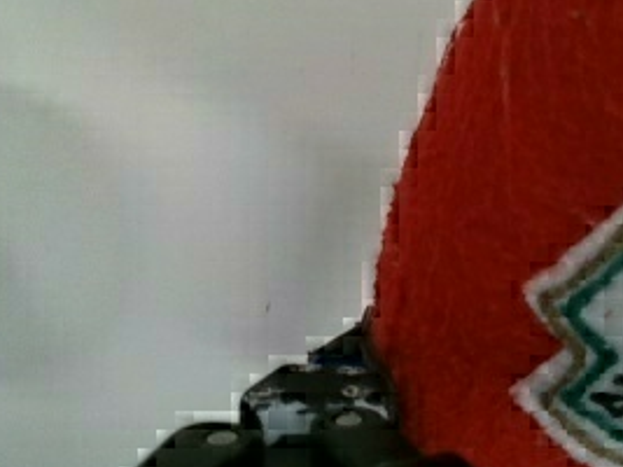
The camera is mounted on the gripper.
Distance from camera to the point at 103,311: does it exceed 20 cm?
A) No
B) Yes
B)
